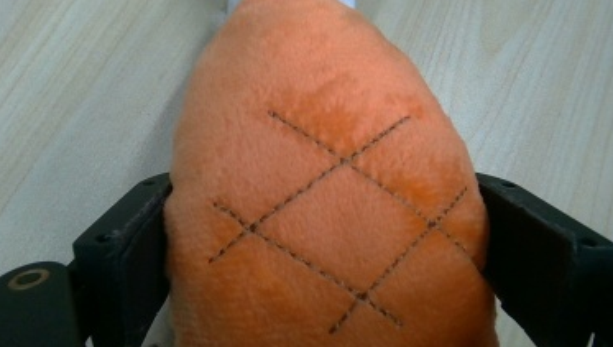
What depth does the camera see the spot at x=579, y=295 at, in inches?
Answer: 2.6 inches
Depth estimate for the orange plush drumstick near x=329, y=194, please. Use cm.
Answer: 6.7 centimeters
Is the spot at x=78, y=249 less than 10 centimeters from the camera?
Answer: yes
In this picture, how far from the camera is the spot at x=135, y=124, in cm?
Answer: 11.3 centimeters
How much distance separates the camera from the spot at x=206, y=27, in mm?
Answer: 123 millimeters
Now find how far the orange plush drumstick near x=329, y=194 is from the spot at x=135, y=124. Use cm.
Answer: 7.8 centimeters
